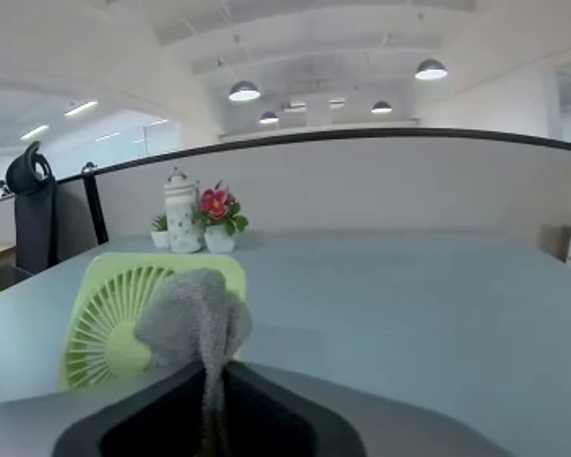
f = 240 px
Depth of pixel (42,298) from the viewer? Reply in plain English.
0.30 m, roughly.
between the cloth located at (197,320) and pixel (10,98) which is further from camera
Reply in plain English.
It's pixel (10,98).
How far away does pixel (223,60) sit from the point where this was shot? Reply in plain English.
Pixel (223,60) sits about 4.31 m away.
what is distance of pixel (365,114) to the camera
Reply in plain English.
Around 5.71 m.
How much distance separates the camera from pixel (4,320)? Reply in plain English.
That's 0.22 m.
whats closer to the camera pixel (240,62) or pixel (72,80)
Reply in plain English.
Pixel (72,80), it seems.
